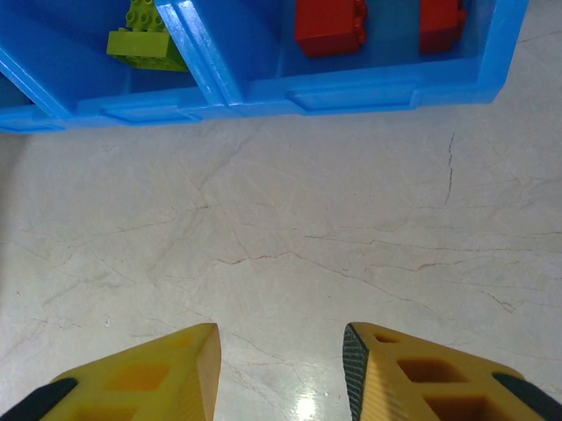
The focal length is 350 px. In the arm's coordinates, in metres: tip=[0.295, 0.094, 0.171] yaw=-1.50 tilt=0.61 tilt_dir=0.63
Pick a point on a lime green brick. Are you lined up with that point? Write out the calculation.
Lime green brick: at (145, 47)
Spot straight below the gripper: (360, 271)
Offset right in the image ≈ -0.158 m
Offset up in the image ≈ 0.176 m
Image right, in the arm's axes = (cos(yaw), sin(yaw)) = (cos(-1.50), sin(-1.50)) = (0.071, -0.997)
Image up, in the arm's axes = (-sin(yaw), cos(yaw)) = (0.997, 0.071)
Move = offset right · image right + offset up · image up = -0.158 · (0.071, -0.997) + 0.176 · (0.997, 0.071) = (0.164, 0.170) m
New position = tip + move = (0.295, 0.094) + (0.164, 0.170) = (0.459, 0.264) m
Length of the move = √(0.164² + 0.170²) = 0.236 m
Lined up (within 0.02 m)? 0.236 ≥ 0.02, so no
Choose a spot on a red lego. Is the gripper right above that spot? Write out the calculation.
Red lego: at (328, 25)
Spot straight below the gripper: (360, 271)
Offset right in the image ≈ -0.011 m
Offset up in the image ≈ 0.158 m
Image right, in the arm's axes = (cos(yaw), sin(yaw)) = (cos(-1.50), sin(-1.50)) = (0.071, -0.997)
Image up, in the arm's axes = (-sin(yaw), cos(yaw)) = (0.997, 0.071)
Move = offset right · image right + offset up · image up = -0.011 · (0.071, -0.997) + 0.158 · (0.997, 0.071) = (0.157, 0.022) m
New position = tip + move = (0.295, 0.094) + (0.157, 0.022) = (0.452, 0.116) m
Length of the move = √(0.157² + 0.022²) = 0.159 m
Lined up (within 0.02 m)? 0.159 ≥ 0.02, so no
